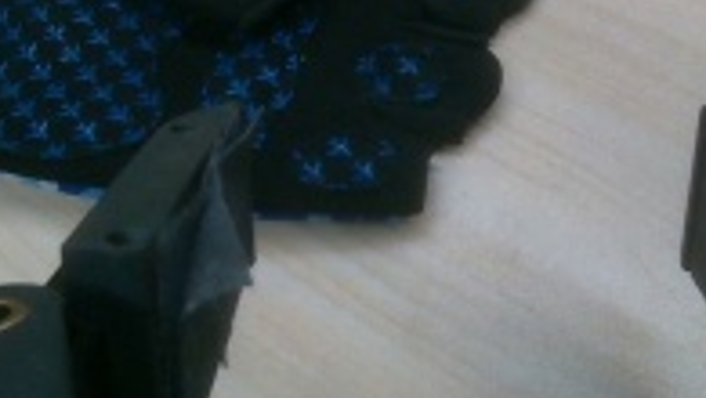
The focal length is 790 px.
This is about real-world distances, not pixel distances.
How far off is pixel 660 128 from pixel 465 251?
0.144 ft

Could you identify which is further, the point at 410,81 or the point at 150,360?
the point at 410,81

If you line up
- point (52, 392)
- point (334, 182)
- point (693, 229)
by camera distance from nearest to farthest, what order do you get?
point (52, 392)
point (693, 229)
point (334, 182)

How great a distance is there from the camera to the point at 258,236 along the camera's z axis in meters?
0.145

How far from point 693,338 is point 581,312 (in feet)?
0.059

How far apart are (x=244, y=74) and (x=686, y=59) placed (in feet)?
0.282

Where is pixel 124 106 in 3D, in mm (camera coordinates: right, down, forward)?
(-43, -18, 150)

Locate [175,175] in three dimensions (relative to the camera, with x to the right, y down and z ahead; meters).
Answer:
(-0.018, -0.003, 0.082)

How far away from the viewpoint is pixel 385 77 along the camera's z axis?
0.149 metres

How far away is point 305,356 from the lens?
0.441ft

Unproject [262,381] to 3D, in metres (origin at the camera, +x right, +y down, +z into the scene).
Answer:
(-0.015, 0.029, 0.134)

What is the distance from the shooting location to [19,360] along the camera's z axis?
0.208ft

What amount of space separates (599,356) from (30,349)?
91 millimetres

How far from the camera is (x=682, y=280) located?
13.0 cm

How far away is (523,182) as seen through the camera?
0.142m

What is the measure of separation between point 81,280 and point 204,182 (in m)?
0.017

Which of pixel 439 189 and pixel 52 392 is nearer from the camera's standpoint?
pixel 52 392

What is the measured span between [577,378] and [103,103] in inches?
3.86

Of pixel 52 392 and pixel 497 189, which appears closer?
pixel 52 392

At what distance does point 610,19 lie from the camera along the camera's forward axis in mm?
154

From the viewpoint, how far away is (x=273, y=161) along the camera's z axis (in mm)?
143

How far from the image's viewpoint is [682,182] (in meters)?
0.138

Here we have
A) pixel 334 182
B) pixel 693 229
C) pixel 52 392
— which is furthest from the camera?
pixel 334 182
